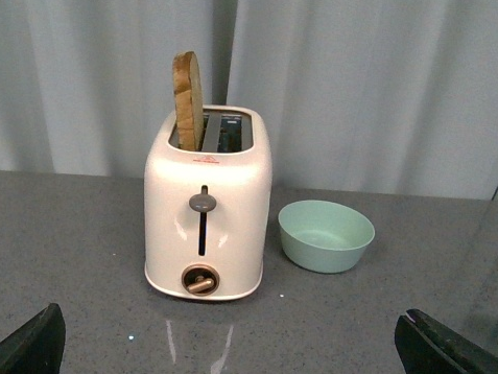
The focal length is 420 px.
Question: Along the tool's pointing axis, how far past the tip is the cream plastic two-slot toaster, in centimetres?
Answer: About 26 cm.

